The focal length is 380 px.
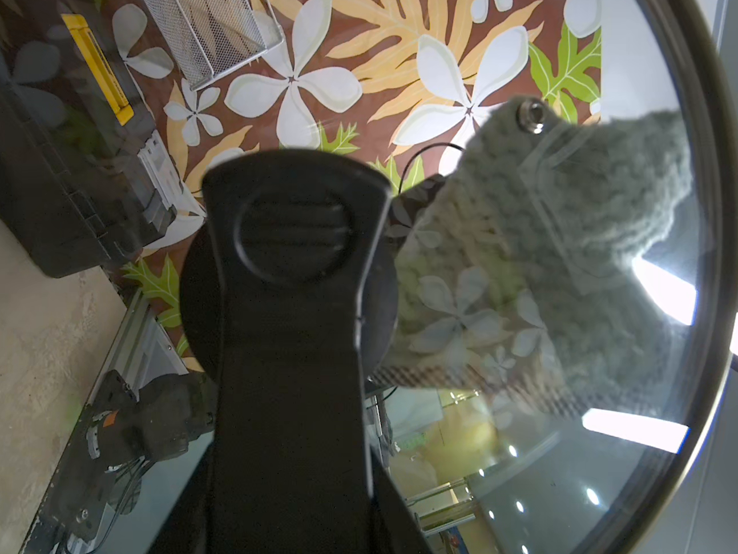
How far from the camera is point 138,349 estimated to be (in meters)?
0.62

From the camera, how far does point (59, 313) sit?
0.45 metres

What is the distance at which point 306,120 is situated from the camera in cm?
63.2

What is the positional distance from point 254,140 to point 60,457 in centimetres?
49.9

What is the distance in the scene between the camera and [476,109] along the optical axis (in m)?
0.71

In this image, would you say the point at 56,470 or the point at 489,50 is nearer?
the point at 56,470

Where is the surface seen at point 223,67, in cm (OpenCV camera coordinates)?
(-23.2, -31.3, 55.5)

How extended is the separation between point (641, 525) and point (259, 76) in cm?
63.3

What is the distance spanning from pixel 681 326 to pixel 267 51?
608mm

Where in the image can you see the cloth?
(550,241)

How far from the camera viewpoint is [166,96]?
55.2 cm

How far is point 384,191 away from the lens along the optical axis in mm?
77

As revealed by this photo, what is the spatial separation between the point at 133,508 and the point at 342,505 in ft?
1.92

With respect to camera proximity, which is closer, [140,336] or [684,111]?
[684,111]

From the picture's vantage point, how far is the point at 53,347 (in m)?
0.42

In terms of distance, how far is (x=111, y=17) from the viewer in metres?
0.48

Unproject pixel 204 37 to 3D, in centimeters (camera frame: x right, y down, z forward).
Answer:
(-25.5, -34.8, 53.2)

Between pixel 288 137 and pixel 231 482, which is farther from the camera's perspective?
pixel 288 137
